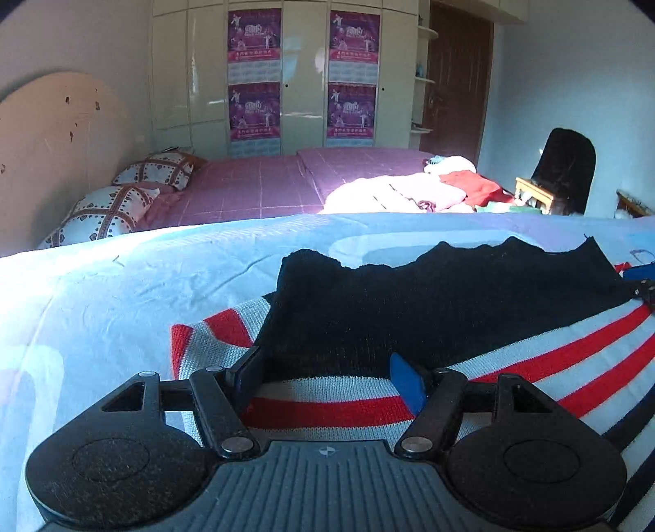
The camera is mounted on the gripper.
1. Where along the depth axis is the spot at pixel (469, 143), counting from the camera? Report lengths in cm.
roughly 301.0 centimetres
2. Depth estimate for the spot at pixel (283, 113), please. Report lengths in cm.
roughly 207.3 centimetres
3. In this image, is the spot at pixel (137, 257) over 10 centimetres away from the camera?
yes
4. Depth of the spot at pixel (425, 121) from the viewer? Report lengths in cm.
roughly 276.6 centimetres
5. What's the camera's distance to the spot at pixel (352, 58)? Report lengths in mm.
roughly 1897 millimetres
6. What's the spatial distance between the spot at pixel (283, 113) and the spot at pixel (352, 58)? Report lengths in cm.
roughly 70.7 centimetres
